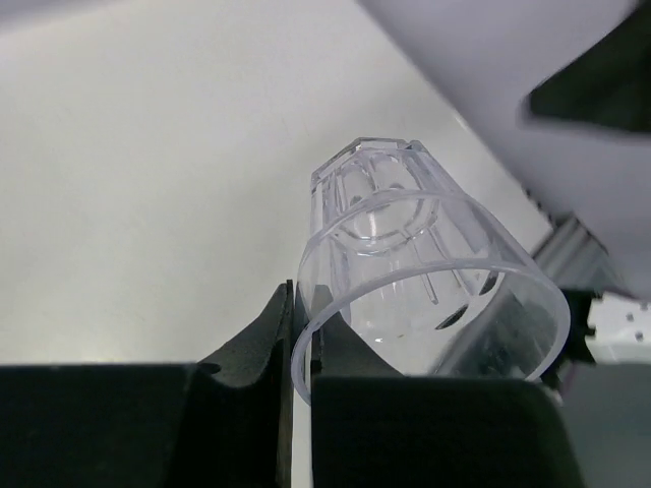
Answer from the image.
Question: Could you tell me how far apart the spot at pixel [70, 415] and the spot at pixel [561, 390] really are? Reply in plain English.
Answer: Measured in 3D, the distance from the spot at pixel [70, 415] to the spot at pixel [561, 390] is 0.696m.

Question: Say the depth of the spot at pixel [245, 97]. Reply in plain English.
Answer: Along the camera's viewing axis, the spot at pixel [245, 97] is 0.584m out.

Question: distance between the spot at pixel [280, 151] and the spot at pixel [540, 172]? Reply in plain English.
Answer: Measured in 3D, the distance from the spot at pixel [280, 151] to the spot at pixel [540, 172] is 0.469m.

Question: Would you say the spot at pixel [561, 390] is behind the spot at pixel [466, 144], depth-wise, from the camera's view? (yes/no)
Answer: no

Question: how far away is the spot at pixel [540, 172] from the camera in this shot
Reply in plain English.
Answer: The camera's distance to the spot at pixel [540, 172] comes out to 0.706m.

